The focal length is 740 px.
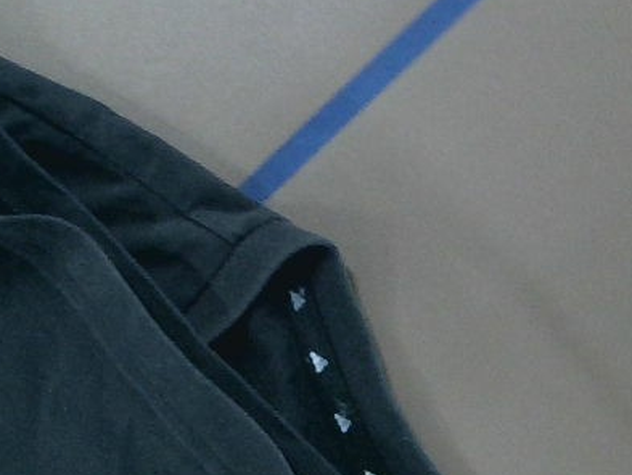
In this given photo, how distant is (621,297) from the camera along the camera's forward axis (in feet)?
0.751

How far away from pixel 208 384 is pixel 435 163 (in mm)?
98

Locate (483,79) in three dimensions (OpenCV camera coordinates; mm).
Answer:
(52, -49, 235)

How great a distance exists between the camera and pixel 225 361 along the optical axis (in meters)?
0.227

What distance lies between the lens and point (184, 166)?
0.236 meters

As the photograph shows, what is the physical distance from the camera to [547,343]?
230 millimetres

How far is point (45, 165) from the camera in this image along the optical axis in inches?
9.36

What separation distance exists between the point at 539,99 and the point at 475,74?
2.1 cm

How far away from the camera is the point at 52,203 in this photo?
23.2 centimetres

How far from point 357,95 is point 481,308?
0.254 ft

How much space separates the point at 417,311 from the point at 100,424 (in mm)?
107

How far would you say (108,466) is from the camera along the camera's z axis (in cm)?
23.5

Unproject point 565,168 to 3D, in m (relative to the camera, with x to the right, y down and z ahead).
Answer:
(0.076, -0.021, 0.232)

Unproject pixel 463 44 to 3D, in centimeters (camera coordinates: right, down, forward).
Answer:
(4.6, -6.1, 23.6)

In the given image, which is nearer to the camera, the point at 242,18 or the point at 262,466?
the point at 262,466

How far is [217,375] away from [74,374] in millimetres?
50

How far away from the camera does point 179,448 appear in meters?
0.230

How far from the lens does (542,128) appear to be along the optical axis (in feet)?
0.763

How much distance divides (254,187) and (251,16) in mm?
56
